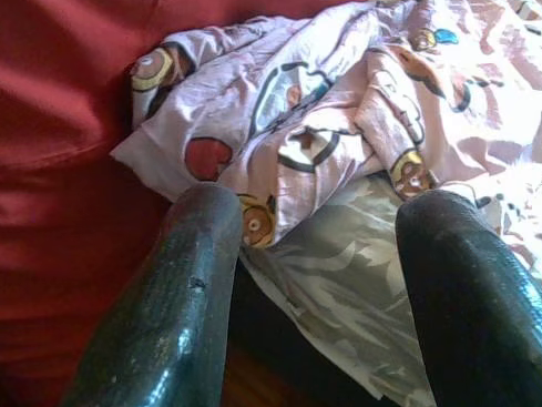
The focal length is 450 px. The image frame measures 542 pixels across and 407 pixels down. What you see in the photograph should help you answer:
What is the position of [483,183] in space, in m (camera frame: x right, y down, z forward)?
(0.255, -0.023, 0.526)

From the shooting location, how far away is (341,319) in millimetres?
587

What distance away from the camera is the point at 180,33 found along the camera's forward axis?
0.56 metres

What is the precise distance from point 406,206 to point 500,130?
54.8cm

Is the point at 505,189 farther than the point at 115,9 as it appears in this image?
Yes

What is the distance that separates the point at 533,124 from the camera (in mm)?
589

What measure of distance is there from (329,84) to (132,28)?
283mm

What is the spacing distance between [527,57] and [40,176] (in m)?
0.84

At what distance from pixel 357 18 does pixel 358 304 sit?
20.69 inches

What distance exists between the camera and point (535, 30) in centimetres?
92.5

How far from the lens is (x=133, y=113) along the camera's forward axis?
539 mm

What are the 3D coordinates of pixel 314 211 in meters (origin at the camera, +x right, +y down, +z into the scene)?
(0.050, 0.009, 0.515)

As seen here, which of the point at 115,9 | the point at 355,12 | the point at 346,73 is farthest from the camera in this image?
the point at 355,12

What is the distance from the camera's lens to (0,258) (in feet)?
1.70

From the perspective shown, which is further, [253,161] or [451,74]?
[451,74]

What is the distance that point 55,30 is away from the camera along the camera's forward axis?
39.3 cm

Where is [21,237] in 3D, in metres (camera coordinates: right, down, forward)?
(-0.285, 0.039, 0.523)

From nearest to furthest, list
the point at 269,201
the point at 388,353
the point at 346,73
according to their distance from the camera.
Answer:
the point at 269,201
the point at 388,353
the point at 346,73

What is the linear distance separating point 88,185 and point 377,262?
0.36 metres

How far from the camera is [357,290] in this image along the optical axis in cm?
54.6

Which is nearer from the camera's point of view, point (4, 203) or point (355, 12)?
point (4, 203)

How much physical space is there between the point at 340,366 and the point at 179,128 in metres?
0.40

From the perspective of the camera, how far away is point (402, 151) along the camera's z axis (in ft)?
1.78
